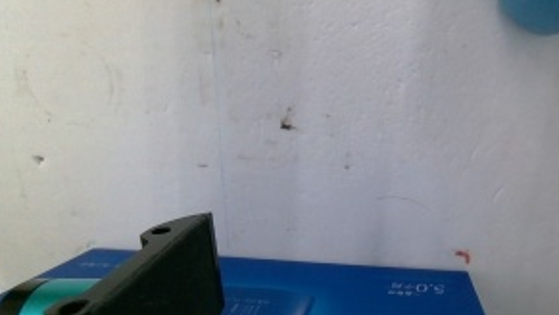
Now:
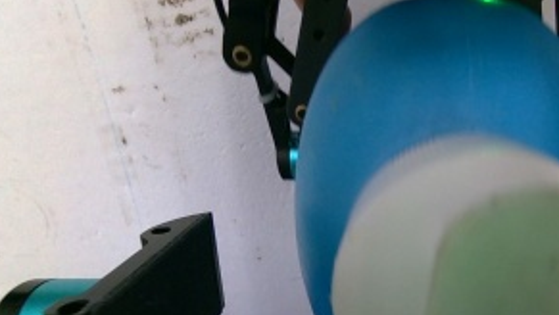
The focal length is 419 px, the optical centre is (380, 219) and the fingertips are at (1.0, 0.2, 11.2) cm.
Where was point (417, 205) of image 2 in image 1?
out of view
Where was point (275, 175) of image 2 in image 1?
[386, 67]
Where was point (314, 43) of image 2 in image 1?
out of view
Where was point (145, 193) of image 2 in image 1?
[230, 66]
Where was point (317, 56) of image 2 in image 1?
out of view
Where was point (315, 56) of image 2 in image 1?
out of view
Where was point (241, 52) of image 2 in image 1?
out of view
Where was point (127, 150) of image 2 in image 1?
[219, 11]
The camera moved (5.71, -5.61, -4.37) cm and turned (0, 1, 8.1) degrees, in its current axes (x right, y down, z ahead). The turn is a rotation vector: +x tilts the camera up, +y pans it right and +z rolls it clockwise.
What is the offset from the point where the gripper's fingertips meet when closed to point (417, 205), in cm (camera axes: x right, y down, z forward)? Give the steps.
Same point in image 1: out of view, so can't triangulate
Estimated depth ≈ 7.9 cm
Right of the camera = (x − centre x) × depth / focal length = (417 − 380) × 7.9 / 419 = 0.7 cm
Down from the camera = (y − centre y) × depth / focal length = (205 − 219) × 7.9 / 419 = -0.3 cm
From the fingertips = (right, down, depth) − fingertips = (0.7, -0.3, 7.9) − (1.0, 0.2, 11.2) = (-0.3, -0.5, -3.3) cm
Between the fingers? maybe
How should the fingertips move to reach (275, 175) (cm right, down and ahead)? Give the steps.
Same point in image 1: (386, 67)
Lens distortion: small
Corrected for the turn = (386, 67) rotated by (0, -1, -8.1) degrees = (357, 68)
Parallax in y = 68 − 175 = -107 px
Pixels from centre = 68 − 219 = -151 px
Depth = (focal length × move down − pixels from centre × move ahead) / parallax = (419 × (-5.61) − (-151) × (-4.37)) / (-107) = (-2350.59 − 659.87) / (-107) = -3010.46 / (-107) = 28.1 cm
Right of the camera = (x − centre x) × depth / focal length = (275 − 380) × 28.1 / 419 = -7.0 cm
Down from the camera = (y − centre y) × depth / focal length = (175 − 219) × 28.1 / 419 = -3.0 cm
From the fingertips = (right, down, depth) − fingertips = (-7.0, -3.0, 28.1) − (1.0, 0.2, 11.2) = (-8.0, -3.2, 16.9) cm
Between the fingers? no
